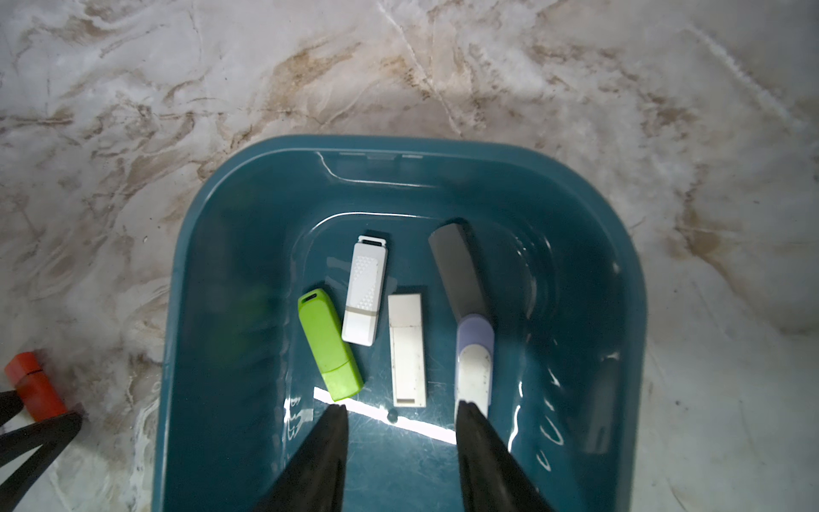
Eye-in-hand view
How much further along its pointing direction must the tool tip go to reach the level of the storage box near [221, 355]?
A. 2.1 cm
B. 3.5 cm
B
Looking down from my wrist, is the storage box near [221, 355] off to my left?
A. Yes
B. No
A
